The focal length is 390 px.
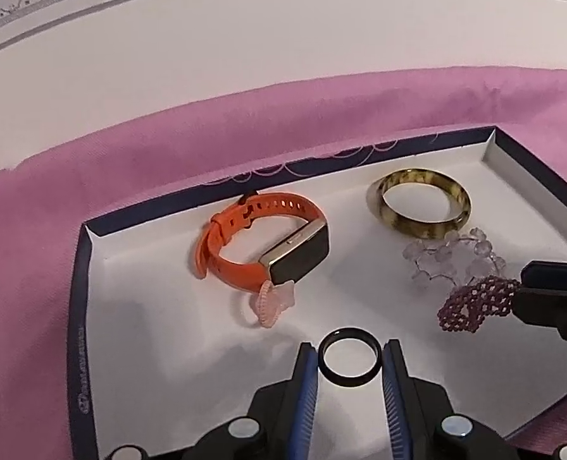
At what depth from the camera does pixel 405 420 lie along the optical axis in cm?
7.7

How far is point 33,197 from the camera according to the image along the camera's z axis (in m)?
0.266

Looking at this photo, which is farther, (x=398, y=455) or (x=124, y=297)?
(x=124, y=297)

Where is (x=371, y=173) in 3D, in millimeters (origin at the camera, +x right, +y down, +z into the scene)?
(58, -38, 254)

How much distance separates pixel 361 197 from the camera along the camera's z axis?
0.248 metres

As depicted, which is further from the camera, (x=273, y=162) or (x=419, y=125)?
(x=419, y=125)

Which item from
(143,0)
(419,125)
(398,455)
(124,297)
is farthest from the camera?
(419,125)

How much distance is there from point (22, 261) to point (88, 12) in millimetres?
182

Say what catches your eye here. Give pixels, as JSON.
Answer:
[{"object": "orange smartwatch", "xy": [262, 245]}, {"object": "clear bead bracelet", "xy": [449, 258]}, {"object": "tortoiseshell bangle", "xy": [419, 201]}, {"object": "black ring", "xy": [349, 357]}, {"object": "pink ring", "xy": [272, 303]}, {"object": "purple bracelet", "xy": [474, 302]}]

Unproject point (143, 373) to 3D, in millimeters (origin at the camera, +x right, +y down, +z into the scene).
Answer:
(-70, 67, 170)

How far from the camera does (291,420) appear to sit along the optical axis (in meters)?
0.082

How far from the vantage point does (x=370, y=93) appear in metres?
0.309

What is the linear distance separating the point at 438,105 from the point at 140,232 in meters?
0.274

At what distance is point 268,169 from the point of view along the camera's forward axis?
233mm

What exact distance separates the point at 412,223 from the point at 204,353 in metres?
0.135

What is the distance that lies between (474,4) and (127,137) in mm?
327

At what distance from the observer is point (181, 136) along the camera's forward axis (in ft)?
0.932

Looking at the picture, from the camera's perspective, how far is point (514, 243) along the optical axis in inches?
8.30
